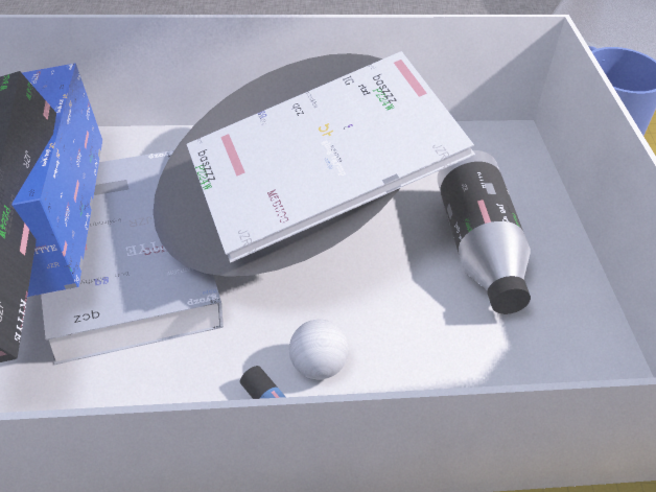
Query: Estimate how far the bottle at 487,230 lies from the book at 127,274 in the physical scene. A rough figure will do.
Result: about 0.28 meters
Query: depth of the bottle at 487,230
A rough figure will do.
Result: about 0.59 meters
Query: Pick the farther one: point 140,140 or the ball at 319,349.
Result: point 140,140
